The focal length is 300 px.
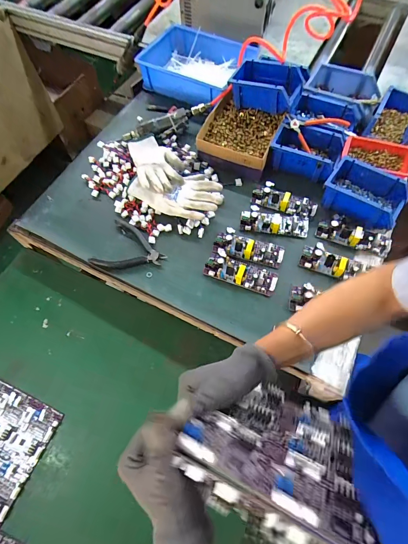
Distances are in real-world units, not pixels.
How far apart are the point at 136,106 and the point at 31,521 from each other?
0.972 metres

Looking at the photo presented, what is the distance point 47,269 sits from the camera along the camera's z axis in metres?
0.711

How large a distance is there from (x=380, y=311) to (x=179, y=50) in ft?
3.271

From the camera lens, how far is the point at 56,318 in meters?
0.655

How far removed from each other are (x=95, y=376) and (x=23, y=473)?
190mm

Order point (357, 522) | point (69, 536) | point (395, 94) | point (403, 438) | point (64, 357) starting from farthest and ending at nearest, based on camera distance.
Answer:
point (395, 94)
point (64, 357)
point (69, 536)
point (403, 438)
point (357, 522)

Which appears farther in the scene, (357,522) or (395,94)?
(395,94)

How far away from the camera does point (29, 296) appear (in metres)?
0.684

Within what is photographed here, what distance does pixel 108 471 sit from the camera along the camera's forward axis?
0.521 metres

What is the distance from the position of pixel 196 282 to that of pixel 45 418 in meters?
0.384

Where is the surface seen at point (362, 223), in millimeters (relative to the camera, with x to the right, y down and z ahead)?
(341, -105, 642)

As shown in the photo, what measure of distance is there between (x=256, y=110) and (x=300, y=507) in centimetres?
78.1

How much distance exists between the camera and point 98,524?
487mm

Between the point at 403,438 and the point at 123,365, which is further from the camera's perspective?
the point at 123,365

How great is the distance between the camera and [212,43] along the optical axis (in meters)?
0.889

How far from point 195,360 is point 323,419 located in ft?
0.910

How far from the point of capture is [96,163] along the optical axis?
770mm

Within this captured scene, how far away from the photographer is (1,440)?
0.544 meters

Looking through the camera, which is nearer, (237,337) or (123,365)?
(237,337)

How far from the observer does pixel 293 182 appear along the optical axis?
716 mm

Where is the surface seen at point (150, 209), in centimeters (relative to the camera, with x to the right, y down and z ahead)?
(-12.2, -14.4, 68.5)

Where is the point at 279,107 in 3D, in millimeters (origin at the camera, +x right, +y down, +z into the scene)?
(183, -400, 724)

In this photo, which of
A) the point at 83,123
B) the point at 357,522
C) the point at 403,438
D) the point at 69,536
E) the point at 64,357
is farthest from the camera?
the point at 83,123
